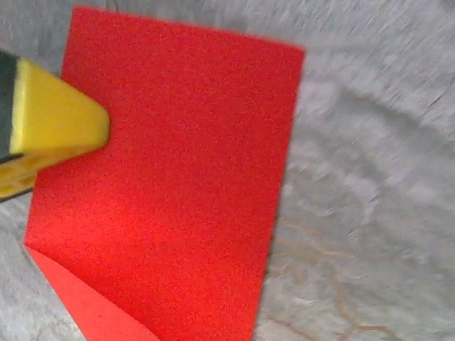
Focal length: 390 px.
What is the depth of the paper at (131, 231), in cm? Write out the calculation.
Real size ≈ 10.0 cm
Endpoints: (31, 212), (265, 257)
Size in pixels = √((265 − 31)² + (257 − 212)²) = 238 px
Distance = focal length × real size ÷ size in pixels = 390 × 10.0 ÷ 238 = 16.4 cm
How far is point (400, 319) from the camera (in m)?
0.132
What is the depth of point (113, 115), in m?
0.163
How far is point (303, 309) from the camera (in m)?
0.150
